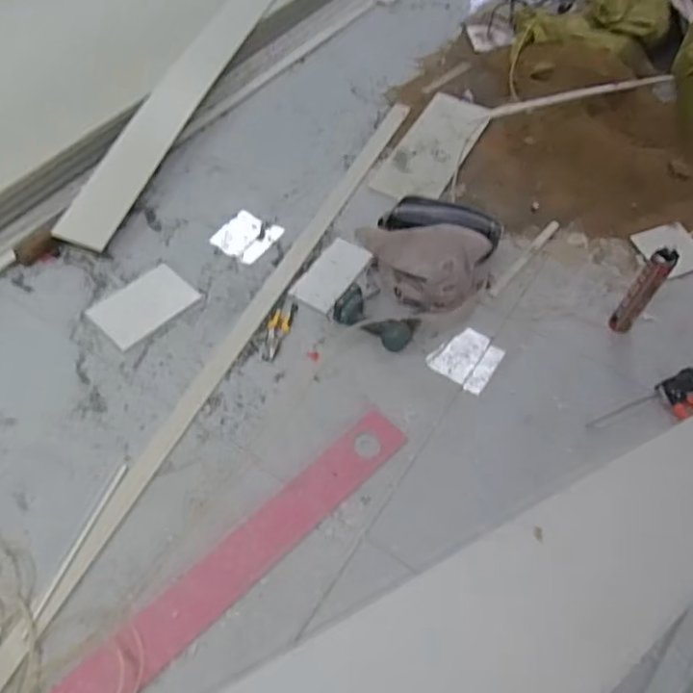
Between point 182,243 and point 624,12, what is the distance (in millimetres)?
1399

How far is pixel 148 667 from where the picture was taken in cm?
119.4

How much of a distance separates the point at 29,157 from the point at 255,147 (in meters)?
0.622

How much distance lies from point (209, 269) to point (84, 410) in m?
0.488

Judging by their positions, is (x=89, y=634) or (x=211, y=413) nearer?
(x=89, y=634)

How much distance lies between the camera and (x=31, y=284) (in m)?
1.627

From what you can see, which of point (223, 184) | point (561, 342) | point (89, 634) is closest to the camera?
point (89, 634)

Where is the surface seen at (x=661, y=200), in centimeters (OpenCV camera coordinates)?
(86.6, -40.1, 170.4)

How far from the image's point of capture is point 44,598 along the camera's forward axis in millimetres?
1243

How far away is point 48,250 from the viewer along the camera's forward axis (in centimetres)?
165.5

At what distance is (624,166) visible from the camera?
1753 mm

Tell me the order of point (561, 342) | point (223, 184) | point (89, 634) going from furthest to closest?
1. point (223, 184)
2. point (561, 342)
3. point (89, 634)

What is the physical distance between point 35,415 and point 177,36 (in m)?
1.170

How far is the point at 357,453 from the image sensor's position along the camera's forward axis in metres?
1.457

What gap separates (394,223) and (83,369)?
849 mm

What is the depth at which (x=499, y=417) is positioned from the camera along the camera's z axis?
154.8 centimetres

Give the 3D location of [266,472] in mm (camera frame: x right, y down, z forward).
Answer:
(-185, 289, 1429)

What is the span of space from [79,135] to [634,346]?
5.133 ft

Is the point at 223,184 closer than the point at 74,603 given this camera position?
No

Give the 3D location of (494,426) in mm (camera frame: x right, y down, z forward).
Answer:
(364, 198, 1529)

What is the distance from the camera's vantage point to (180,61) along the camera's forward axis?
1821 mm

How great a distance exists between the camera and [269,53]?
6.419ft

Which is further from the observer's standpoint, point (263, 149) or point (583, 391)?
point (263, 149)
